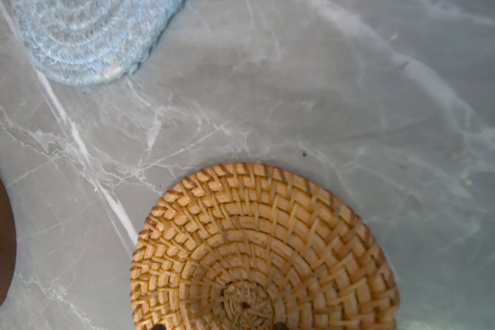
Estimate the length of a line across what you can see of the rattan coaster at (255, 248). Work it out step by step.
Actual size ≈ 10.9 cm
Opposite edges: (130, 293), (399, 293)
Size in pixels = 399 - 130 = 269 px
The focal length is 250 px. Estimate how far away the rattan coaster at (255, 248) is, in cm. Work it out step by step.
Depth = focal length · actual size / size in pixels = 250 · 10.9 / 269 = 10.1 cm
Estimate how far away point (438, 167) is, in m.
0.083
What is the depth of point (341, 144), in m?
0.093
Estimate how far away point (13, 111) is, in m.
0.150
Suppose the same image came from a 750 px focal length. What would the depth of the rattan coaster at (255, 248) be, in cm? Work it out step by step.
Depth = focal length · actual size / size in pixels = 750 · 10.9 / 269 = 30.4 cm
